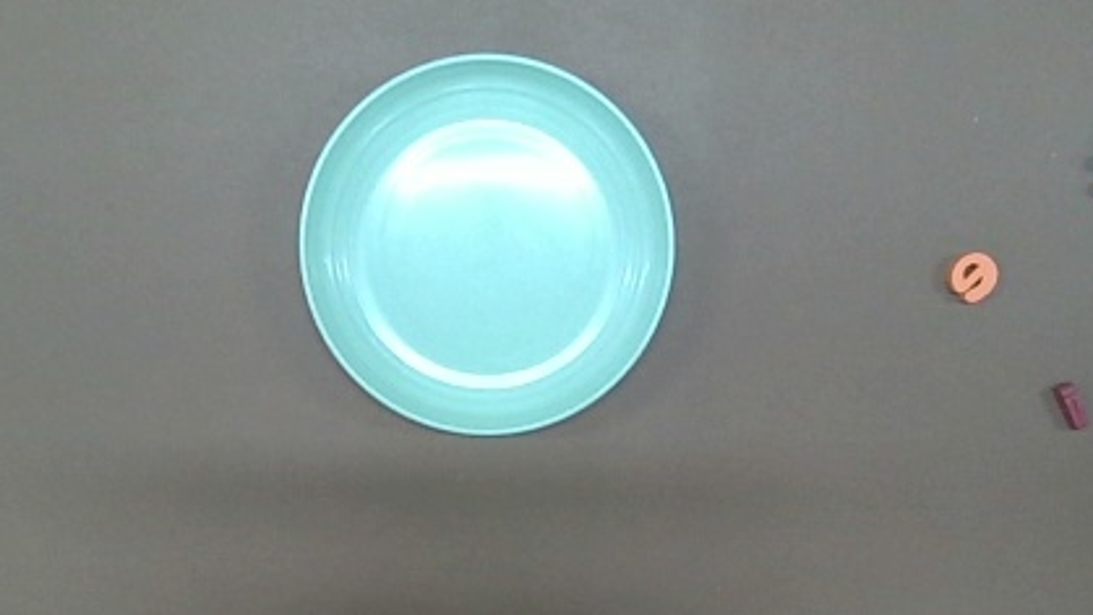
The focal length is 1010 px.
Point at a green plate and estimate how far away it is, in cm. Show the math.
Location: (489, 251)
Endpoints: (486, 56), (486, 433)
Size in the image = 433 - 56 = 377 px
Real size ≈ 19.6 cm
Distance = focal length * real size / size in the image = 1010 * 19.6 / 377 = 52.5 cm
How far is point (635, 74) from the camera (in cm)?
53.7
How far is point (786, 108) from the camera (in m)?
0.541
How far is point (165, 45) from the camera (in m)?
0.531
